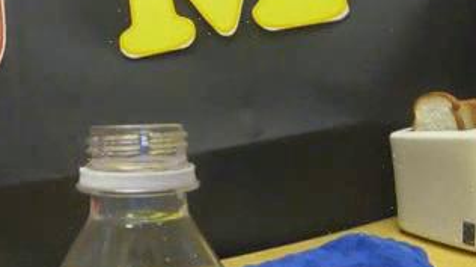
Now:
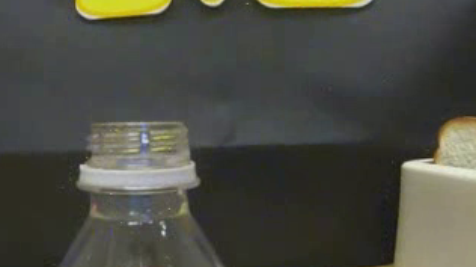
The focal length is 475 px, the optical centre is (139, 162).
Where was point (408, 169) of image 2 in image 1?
[394, 138]
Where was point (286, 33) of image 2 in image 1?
[287, 49]
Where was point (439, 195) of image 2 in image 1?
[419, 154]
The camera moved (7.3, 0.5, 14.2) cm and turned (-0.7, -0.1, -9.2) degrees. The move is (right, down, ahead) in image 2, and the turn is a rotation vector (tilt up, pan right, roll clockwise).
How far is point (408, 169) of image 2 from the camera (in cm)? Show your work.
Same point in image 1: (394, 138)
Lens distortion: too large to triangulate
Depth by eye ≈ 42.1 cm
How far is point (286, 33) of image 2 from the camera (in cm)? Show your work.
Same point in image 1: (287, 49)
Lens distortion: too large to triangulate
Depth by eye ≈ 44.7 cm
